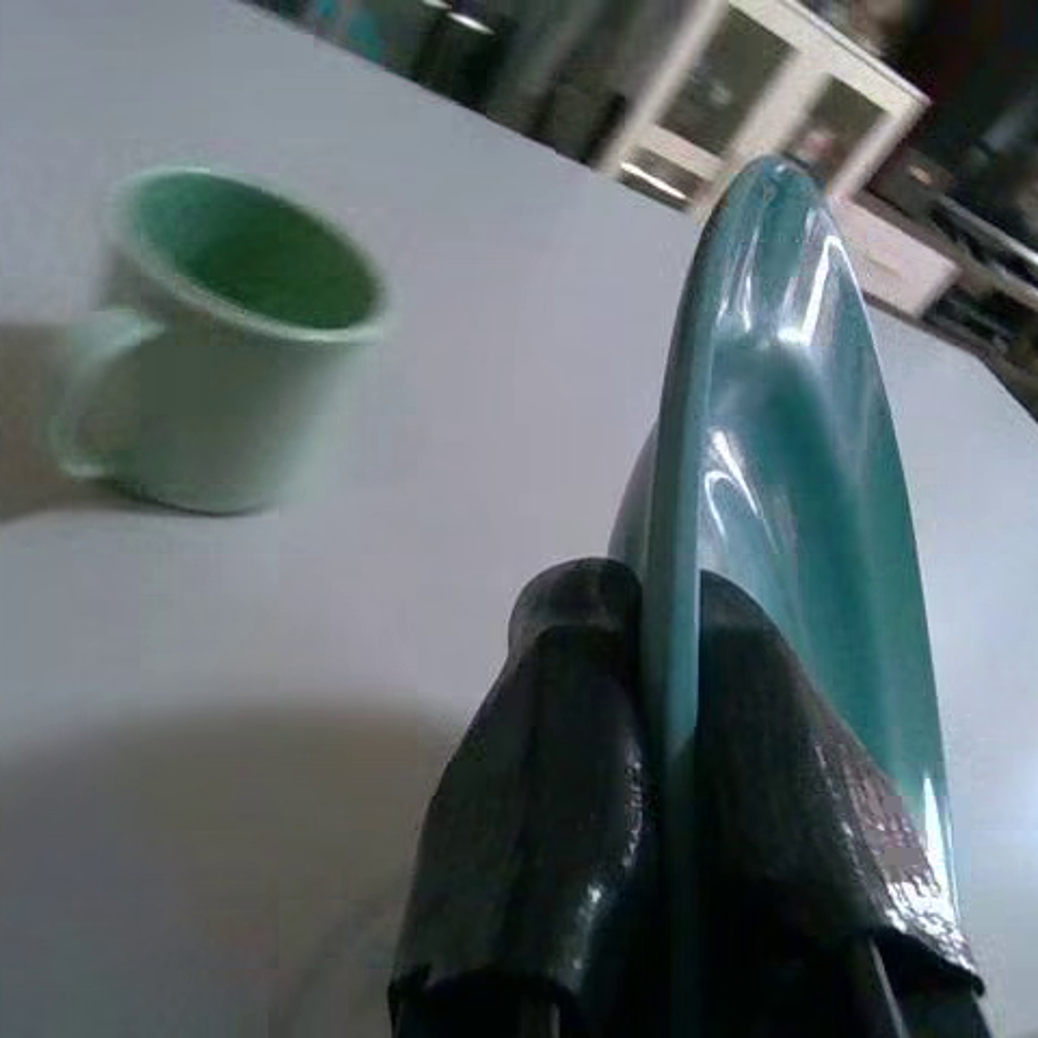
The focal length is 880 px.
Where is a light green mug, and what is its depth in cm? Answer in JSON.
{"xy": [230, 342], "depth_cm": 23.6}
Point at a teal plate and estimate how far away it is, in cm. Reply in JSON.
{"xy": [783, 431], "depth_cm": 20.0}
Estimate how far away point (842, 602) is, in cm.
22.5
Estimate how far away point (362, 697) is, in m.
0.259
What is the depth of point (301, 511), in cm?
29.5
